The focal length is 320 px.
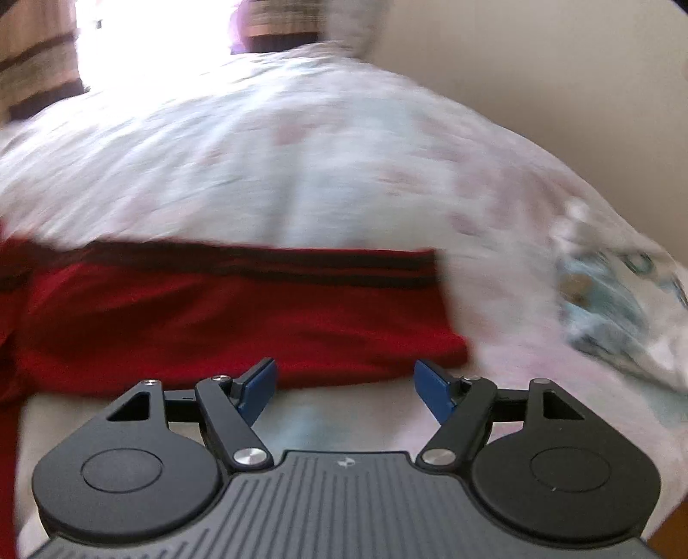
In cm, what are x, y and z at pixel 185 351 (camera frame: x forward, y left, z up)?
(18.1, 9.8, -4.0)

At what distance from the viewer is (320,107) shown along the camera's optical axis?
49.9cm

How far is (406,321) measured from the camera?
210mm

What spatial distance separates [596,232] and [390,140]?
287 mm

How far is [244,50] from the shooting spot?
149.0 centimetres

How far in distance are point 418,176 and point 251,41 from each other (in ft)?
5.797

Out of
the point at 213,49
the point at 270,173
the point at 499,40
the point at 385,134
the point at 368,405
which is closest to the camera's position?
the point at 368,405

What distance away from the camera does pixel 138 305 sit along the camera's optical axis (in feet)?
0.639

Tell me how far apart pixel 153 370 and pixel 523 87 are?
1.394 m

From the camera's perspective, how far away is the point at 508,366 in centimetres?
18.1

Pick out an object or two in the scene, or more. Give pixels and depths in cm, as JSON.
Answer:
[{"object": "patterned cloth", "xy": [610, 297], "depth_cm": 20.1}, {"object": "cream wall", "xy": [560, 77], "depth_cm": 77.9}]

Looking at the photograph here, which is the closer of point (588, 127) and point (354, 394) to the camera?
point (354, 394)

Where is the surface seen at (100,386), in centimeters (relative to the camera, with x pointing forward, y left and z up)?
(15.6, 15.6, -6.4)

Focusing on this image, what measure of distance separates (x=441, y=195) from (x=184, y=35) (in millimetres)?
2362

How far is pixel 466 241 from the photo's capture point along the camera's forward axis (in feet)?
0.867

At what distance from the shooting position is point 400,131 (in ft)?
1.425

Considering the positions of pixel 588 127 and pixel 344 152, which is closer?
pixel 344 152

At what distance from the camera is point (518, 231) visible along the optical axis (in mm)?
279
